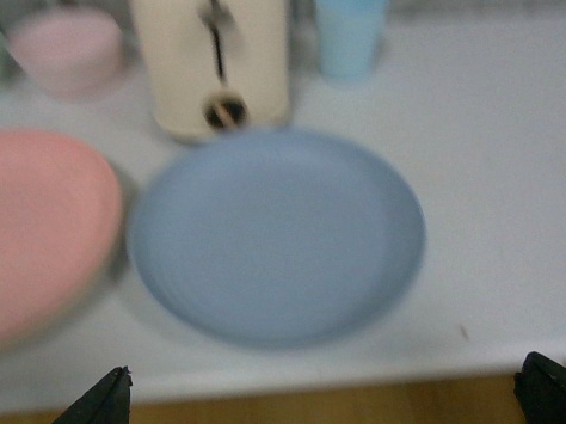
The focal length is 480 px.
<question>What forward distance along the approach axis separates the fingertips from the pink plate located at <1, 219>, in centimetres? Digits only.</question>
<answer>31.7</answer>
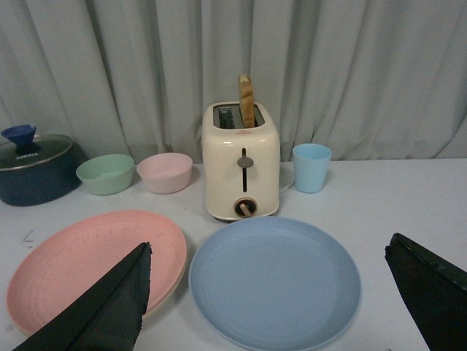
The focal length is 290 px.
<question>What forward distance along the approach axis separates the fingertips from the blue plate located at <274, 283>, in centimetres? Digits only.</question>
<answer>20.0</answer>
